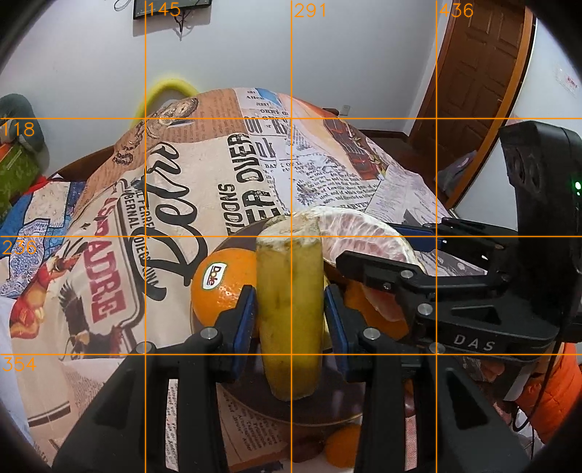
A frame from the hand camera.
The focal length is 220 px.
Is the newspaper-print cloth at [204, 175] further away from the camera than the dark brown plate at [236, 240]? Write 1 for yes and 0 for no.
1

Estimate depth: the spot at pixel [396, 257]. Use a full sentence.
Looking through the camera, the spot at pixel [396, 257] is about 133 millimetres away.

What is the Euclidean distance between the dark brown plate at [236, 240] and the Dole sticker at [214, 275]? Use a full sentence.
The distance separating the dark brown plate at [236, 240] and the Dole sticker at [214, 275] is roughly 74 millimetres.

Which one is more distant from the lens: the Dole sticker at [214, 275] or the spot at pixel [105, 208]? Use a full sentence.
Seen from the camera, of the Dole sticker at [214, 275] and the spot at pixel [105, 208] the further one is the spot at pixel [105, 208].

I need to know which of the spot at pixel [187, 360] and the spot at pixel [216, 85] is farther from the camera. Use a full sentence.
Of the spot at pixel [187, 360] and the spot at pixel [216, 85], the one sitting further away is the spot at pixel [216, 85].

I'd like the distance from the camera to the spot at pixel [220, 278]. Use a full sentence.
The camera's distance to the spot at pixel [220, 278] comes out to 130 millimetres.

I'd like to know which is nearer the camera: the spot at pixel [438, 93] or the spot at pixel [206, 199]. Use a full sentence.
Measured from the camera, the closer of the spot at pixel [438, 93] and the spot at pixel [206, 199] is the spot at pixel [206, 199].

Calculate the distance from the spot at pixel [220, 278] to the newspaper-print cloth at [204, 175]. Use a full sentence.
A string stretched from the spot at pixel [220, 278] to the newspaper-print cloth at [204, 175] would measure 217 millimetres.

